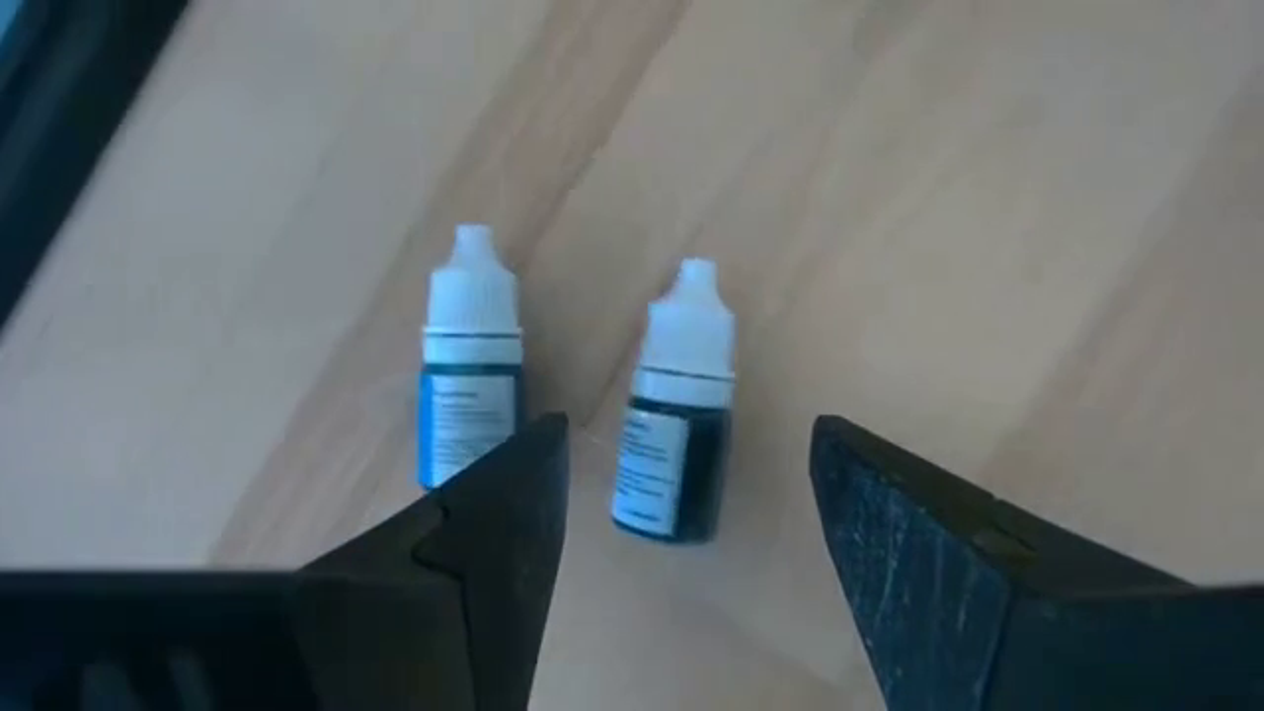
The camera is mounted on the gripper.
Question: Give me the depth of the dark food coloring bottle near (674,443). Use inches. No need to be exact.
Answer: ~4 inches.

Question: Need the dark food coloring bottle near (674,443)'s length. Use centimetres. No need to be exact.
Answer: ~5 centimetres.

